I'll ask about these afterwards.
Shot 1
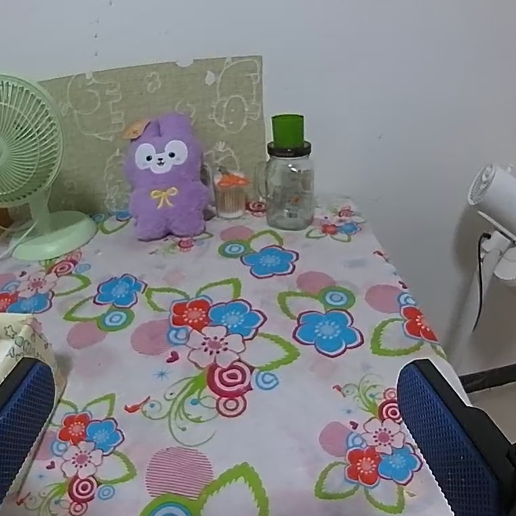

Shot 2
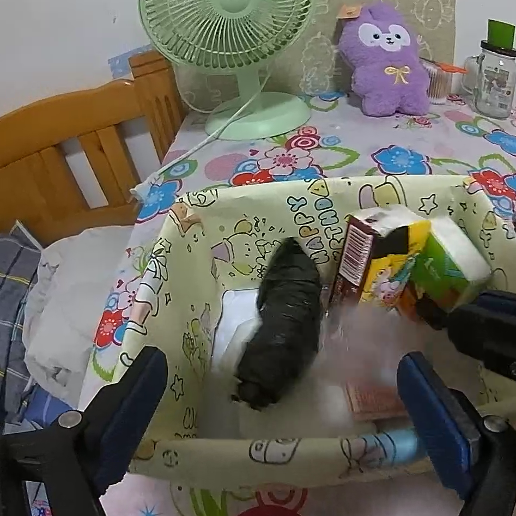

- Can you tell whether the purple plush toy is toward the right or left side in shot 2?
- Right.
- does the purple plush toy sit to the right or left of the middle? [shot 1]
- Left.
